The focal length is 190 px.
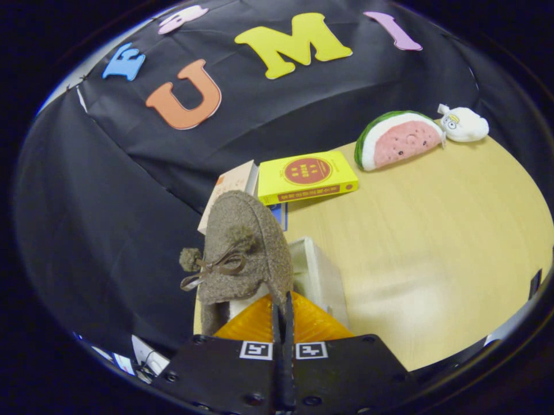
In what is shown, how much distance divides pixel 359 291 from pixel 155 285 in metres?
0.891

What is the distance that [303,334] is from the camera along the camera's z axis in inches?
3.16

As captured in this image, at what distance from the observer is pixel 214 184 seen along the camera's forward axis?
0.898m

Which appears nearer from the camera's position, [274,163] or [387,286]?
[387,286]

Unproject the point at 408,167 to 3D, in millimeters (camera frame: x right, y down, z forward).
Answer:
(374, -136, 425)

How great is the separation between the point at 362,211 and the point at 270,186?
0.796 ft

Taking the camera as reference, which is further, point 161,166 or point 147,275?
point 161,166

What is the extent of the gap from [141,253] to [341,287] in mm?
862

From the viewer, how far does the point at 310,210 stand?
0.511 meters

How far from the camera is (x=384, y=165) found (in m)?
0.449

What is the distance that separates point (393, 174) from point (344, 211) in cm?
19.3

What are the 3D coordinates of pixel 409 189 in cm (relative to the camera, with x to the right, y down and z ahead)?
(33.4, -5.5, 38.3)

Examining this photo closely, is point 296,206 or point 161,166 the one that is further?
point 161,166

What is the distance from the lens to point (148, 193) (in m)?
0.776

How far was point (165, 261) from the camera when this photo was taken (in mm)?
778

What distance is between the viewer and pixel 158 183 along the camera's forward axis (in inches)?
32.95

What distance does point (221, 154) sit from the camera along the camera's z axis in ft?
2.546
